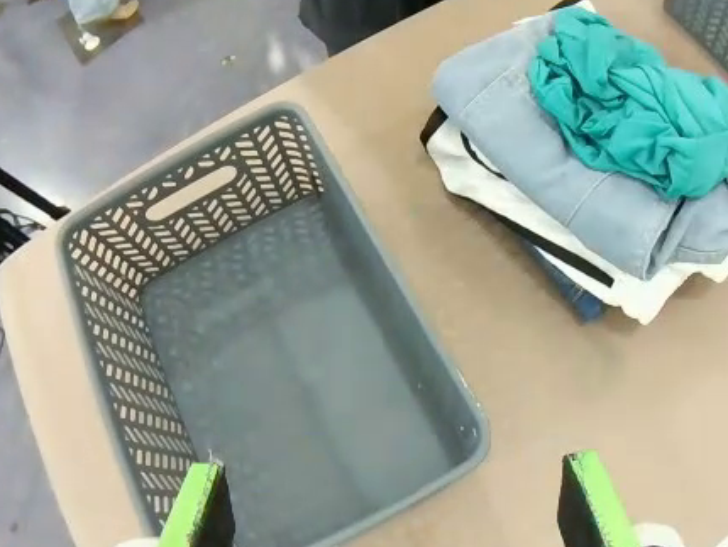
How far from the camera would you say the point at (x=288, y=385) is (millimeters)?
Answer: 499mm.
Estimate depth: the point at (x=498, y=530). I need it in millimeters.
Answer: 434mm.
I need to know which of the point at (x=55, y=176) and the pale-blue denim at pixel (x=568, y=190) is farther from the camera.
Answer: The point at (x=55, y=176).
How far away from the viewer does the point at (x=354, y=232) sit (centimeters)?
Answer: 48.9cm.
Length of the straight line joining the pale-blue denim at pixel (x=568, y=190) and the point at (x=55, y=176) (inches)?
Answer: 70.4in.
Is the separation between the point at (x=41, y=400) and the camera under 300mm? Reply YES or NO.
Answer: NO.
